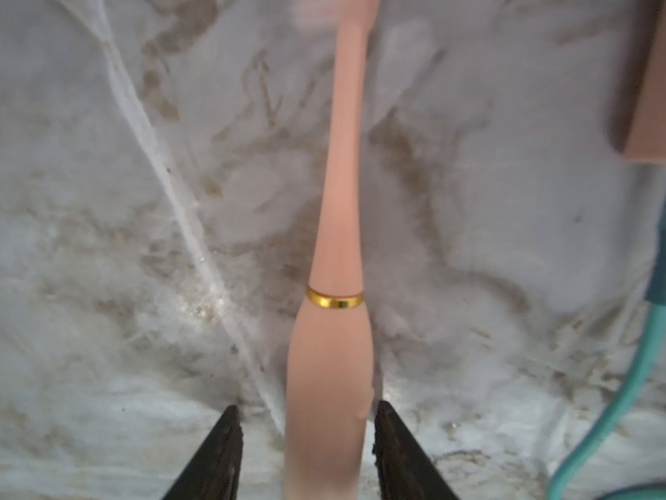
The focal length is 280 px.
1. What depth does the camera see point column 38, row 56 at?
0.063 metres
2. what's the gap in depth from point column 17, row 35 to point column 99, row 364
0.023 metres
3. depth of point column 487, row 111
0.077 metres
